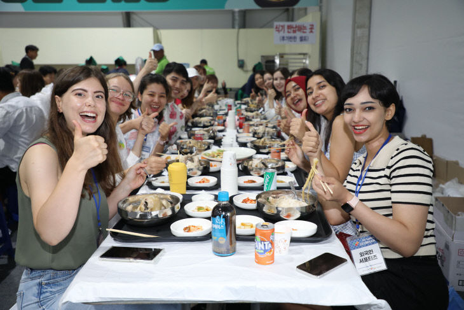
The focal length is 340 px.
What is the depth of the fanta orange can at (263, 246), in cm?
116.6
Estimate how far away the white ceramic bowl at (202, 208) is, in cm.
163.2
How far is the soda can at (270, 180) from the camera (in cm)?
187.1
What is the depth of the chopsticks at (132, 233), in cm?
136.6
